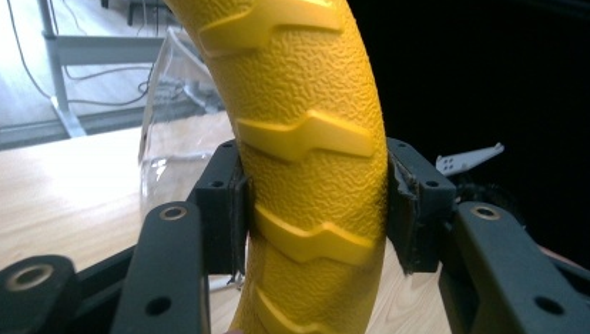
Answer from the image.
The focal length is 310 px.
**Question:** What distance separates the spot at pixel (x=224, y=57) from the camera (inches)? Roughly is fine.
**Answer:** 3 in.

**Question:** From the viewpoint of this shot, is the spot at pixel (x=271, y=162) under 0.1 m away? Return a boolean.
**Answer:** True

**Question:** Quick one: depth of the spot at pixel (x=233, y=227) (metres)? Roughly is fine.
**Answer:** 0.08 m.

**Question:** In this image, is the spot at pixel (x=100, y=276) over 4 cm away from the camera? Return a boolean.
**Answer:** True

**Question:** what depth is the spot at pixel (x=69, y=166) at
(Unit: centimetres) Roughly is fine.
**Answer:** 43 cm.

